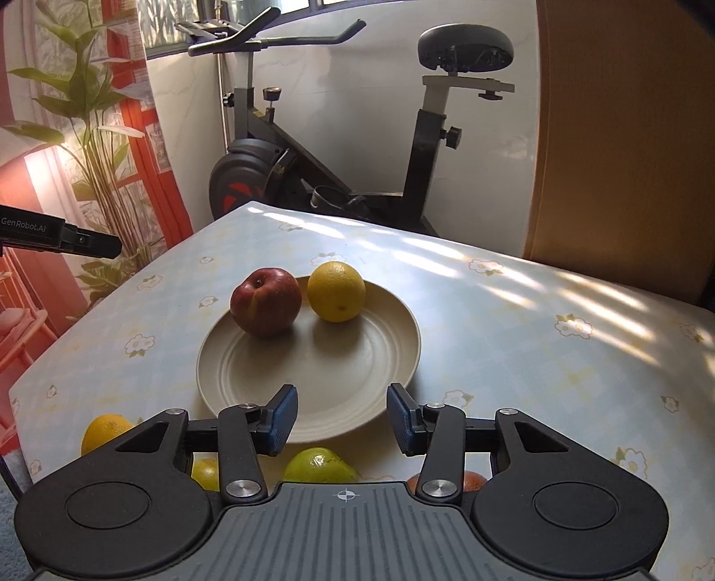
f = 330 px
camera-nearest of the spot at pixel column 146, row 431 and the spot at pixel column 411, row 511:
The spot at pixel column 411, row 511
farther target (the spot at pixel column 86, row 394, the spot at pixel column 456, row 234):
The spot at pixel column 456, row 234
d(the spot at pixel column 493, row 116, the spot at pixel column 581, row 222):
26 in
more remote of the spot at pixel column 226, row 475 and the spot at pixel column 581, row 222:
The spot at pixel column 581, row 222
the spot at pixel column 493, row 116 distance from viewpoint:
31 in
